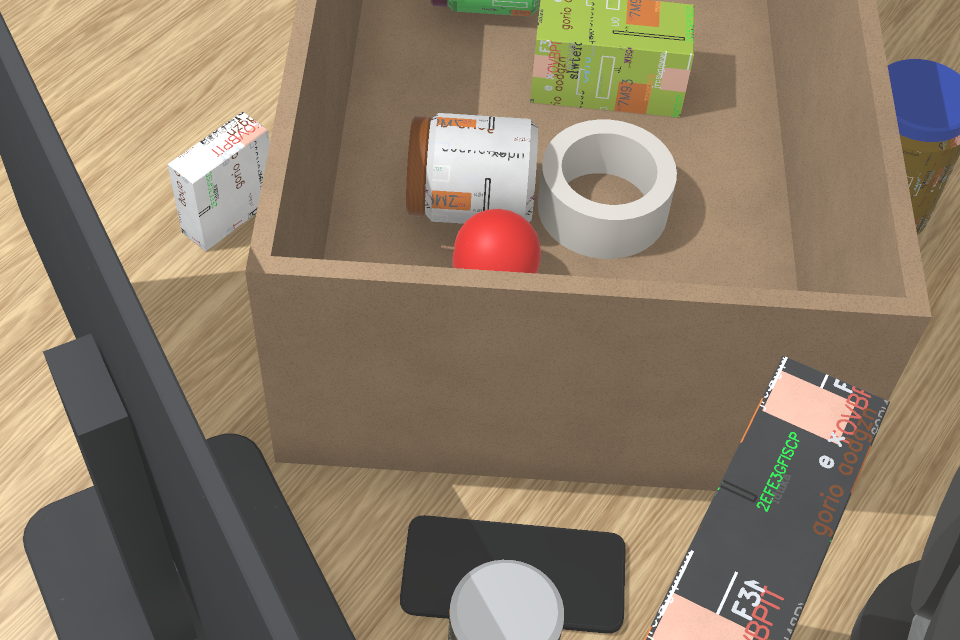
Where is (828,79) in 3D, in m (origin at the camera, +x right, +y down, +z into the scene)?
(0.261, -0.180, 1.029)

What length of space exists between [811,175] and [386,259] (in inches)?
13.25

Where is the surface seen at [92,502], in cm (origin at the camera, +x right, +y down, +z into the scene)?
(-26.5, 12.5, 94.1)

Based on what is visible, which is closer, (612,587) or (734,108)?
(612,587)

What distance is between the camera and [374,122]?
3.842 ft

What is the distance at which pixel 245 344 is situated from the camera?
103.5 cm

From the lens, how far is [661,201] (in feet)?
3.505

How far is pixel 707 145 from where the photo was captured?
1171mm

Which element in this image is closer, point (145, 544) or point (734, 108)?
point (145, 544)

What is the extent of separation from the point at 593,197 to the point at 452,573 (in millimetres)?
360

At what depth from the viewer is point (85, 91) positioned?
118.3 centimetres

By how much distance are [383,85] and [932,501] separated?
569mm

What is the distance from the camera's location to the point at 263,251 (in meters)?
0.808

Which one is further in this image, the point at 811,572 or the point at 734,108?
the point at 734,108

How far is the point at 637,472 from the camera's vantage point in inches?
37.90

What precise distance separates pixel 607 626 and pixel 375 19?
24.03 inches

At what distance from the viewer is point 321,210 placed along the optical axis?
41.20 inches
